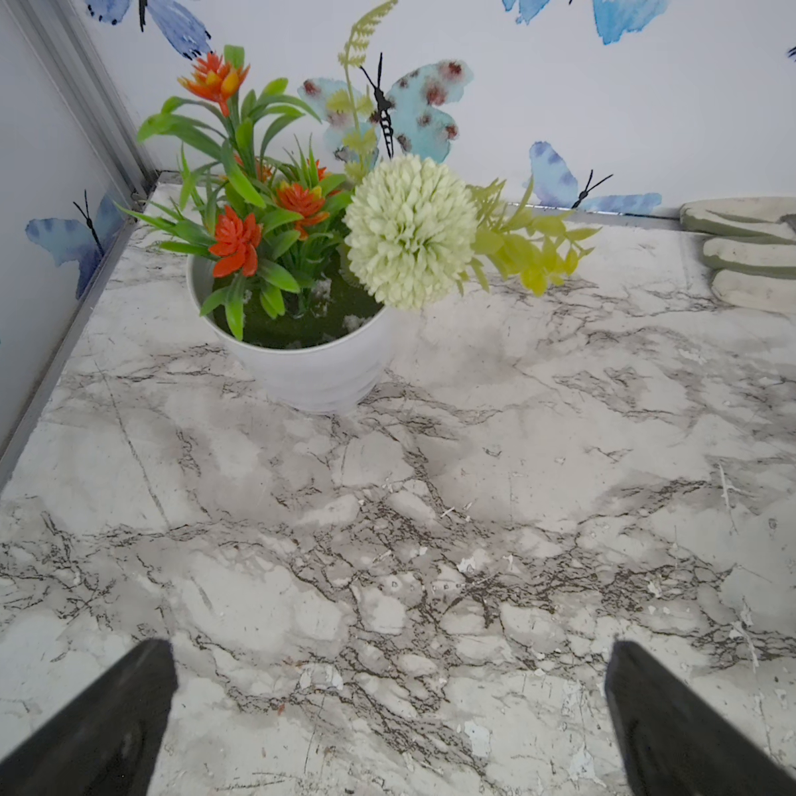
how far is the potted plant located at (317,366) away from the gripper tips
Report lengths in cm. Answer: 17.1 centimetres
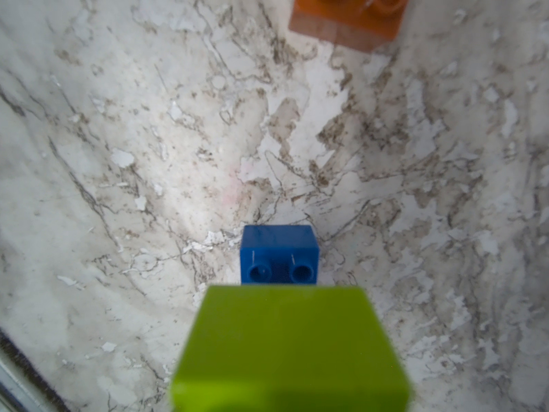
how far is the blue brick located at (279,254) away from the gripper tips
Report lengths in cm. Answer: 3.2 centimetres
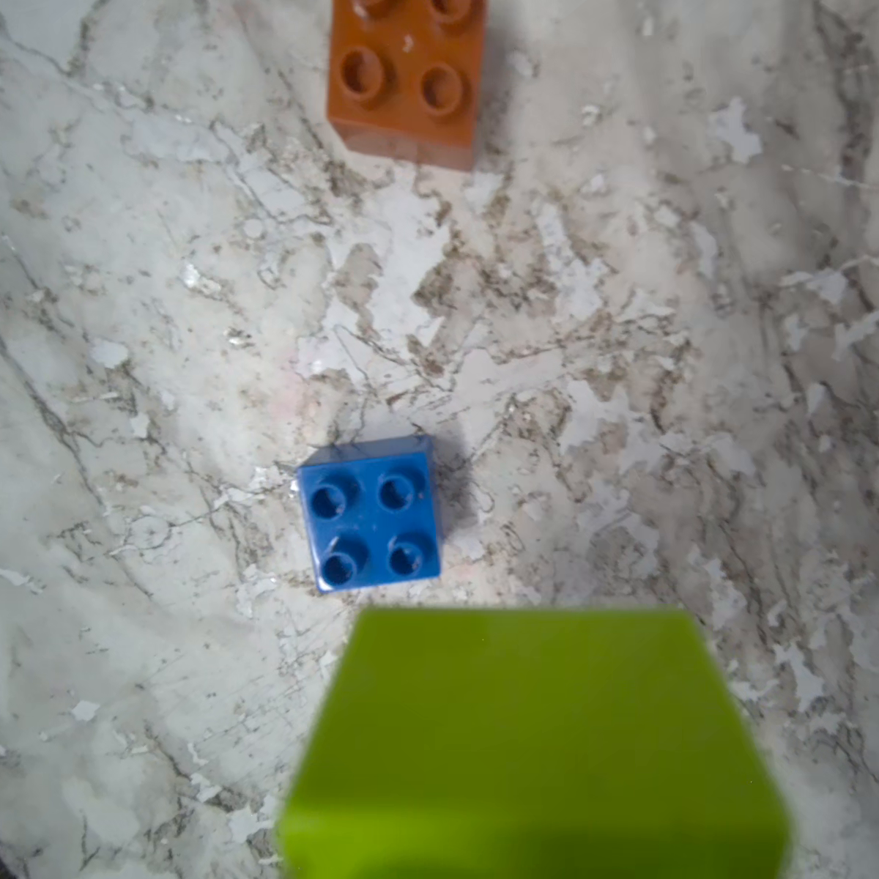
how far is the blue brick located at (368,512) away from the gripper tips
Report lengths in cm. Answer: 5.3 centimetres
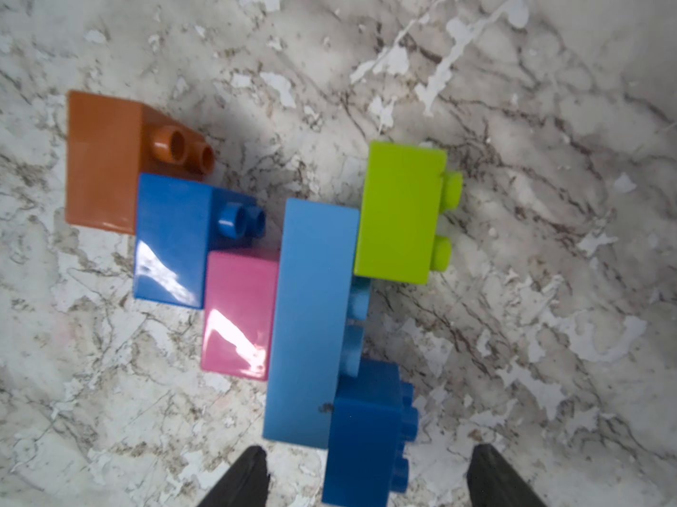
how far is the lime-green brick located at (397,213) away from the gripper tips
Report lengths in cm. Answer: 6.9 centimetres
